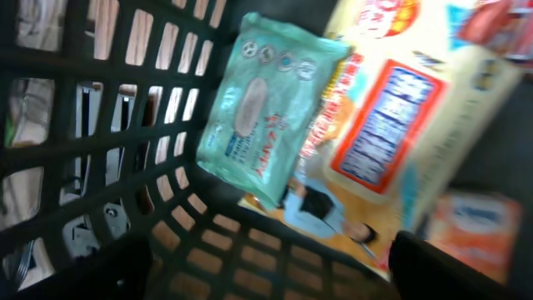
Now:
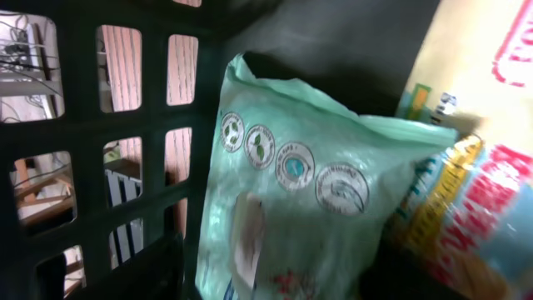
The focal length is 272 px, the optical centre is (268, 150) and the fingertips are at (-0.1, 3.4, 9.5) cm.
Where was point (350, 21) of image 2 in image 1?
[300, 2]
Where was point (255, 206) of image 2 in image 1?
[260, 82]
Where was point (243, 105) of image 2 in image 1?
[257, 35]
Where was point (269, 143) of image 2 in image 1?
[273, 52]
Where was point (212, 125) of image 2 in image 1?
[226, 48]
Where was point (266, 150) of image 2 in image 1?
[271, 55]
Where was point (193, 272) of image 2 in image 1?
[193, 142]
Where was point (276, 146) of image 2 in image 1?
[276, 53]
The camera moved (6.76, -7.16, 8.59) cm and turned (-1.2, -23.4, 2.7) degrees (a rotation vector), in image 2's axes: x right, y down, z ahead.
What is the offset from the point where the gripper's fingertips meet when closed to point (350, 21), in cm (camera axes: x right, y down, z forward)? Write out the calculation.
Match in image 1: (300, 2)
Lens distortion: small
Without the rotation = (300, 2) rotated by (1.2, 23.4, -2.7) degrees = (418, -32)
Parallax in x = 418 - 350 = 68 px
Pixels from centre = 418 - 268 = 150 px
Depth = (focal length * move right - pixels from centre * move ahead) / parallax = (272 * 6.76 - 150 * 8.59) / 68 = (1838.72 - 1288.5) / 68 = 550.22 / 68 = 8.1 cm
Right of the camera = (x - centre x) * depth / focal length = (350 - 268) * 8.1 / 272 = 2.4 cm
Down from the camera = (y - centre y) * depth / focal length = (21 - 150) * 8.1 / 272 = -3.8 cm
From the fingertips = (right, down, depth) - fingertips = (2.4, -3.8, 8.1) - (-0.1, 3.4, 9.5) = (2.5, -7.2, -1.4) cm
Would the fingertips close on that exact spot? no
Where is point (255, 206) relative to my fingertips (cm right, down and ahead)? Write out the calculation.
Match in image 1: (260, 82)
Lens distortion: small
Without the rotation = (260, 82) rotated by (1.2, 23.4, -2.7) degrees = (373, 68)
Parallax in y = 68 - 206 = -138 px
Pixels from centre = 68 - 150 = -82 px
Depth = (focal length * move down - pixels from centre * move ahead) / parallax = (272 * (-7.16) - (-82) * 8.59) / (-138) = (-1947.52 - (-704.38)) / (-138) = -1243.14 / (-138) = 9.0 cm
Right of the camera = (x - centre x) * depth / focal length = (255 - 268) * 9.0 / 272 = -0.4 cm
Down from the camera = (y - centre y) * depth / focal length = (206 - 150) * 9.0 / 272 = 1.9 cm
From the fingertips = (right, down, depth) - fingertips = (-0.4, 1.9, 9.0) - (-0.1, 3.4, 9.5) = (-0.3, -1.5, -0.5) cm
Would the fingertips close on that exact spot? maybe
